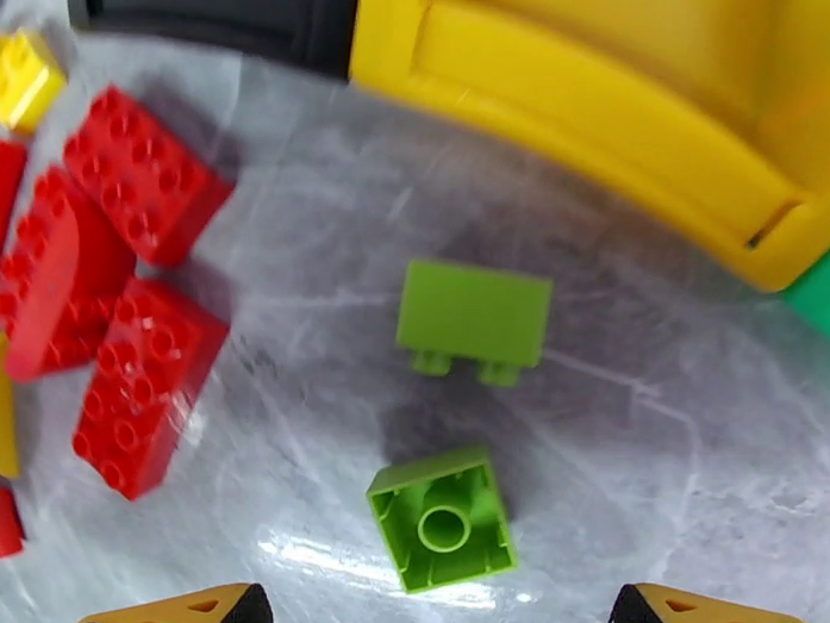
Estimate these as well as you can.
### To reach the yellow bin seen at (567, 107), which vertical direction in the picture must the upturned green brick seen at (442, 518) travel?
Up

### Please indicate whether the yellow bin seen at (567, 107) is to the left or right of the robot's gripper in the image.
Right

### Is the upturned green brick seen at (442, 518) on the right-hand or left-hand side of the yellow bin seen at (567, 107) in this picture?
Left

